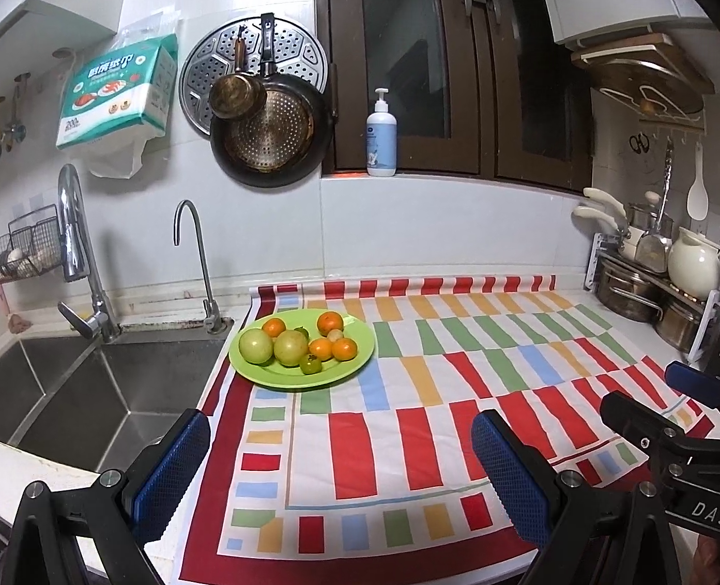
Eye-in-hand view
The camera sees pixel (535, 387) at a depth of 38.4 cm.
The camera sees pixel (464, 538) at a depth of 20.0 cm.
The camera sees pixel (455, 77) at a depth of 58.9 cm.
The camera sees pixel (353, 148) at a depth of 63.5 cm.
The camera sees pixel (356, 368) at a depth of 40.9 cm.
